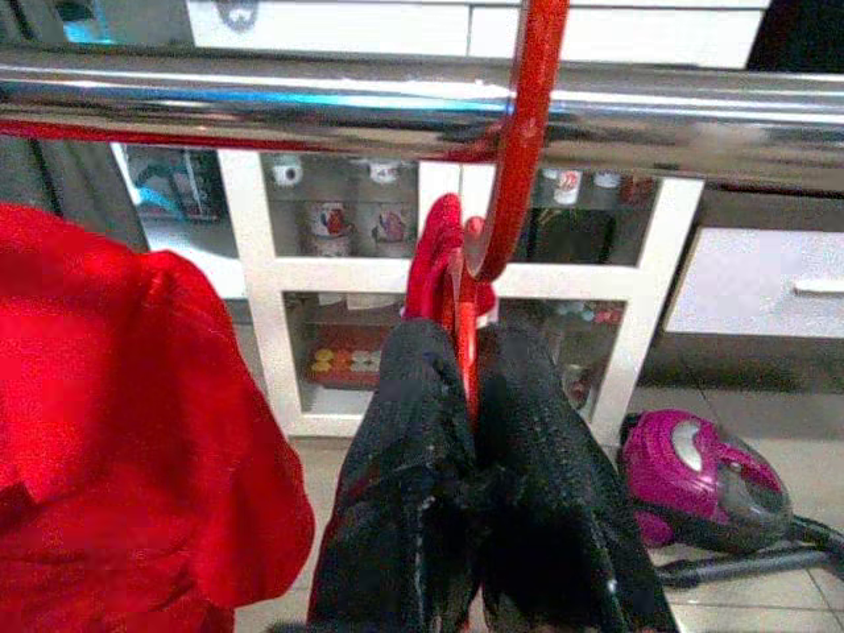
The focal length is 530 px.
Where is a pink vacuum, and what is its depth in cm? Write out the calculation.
Pixel: (699, 475)
Edge pixels: (724, 431), (738, 575)
Apparent span = sqrt((738 - 724)**2 + (575 - 431)**2) = 145 px
True span ~ 23.1 cm
Depth = focal length * true span / apparent span = 530 * 23.1 / 145 = 84.4 cm
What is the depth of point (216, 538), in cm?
38.8
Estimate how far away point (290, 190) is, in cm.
81.6
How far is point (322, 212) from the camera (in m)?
0.88
